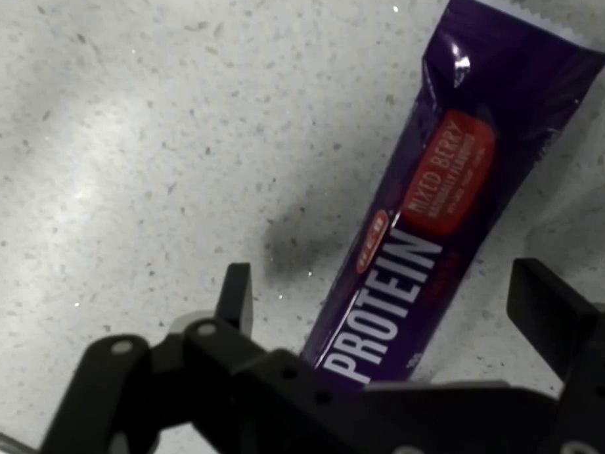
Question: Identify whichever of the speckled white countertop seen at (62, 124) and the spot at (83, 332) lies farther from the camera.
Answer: the spot at (83, 332)

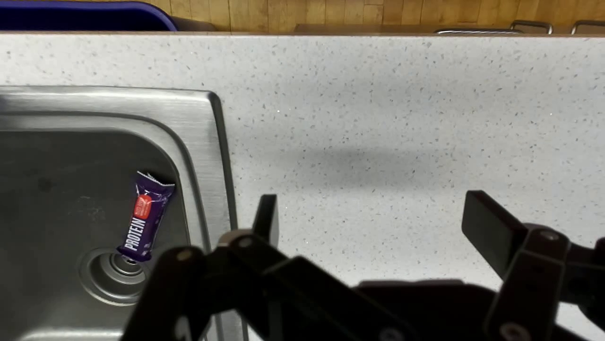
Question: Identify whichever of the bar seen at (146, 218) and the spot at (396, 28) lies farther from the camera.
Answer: the spot at (396, 28)

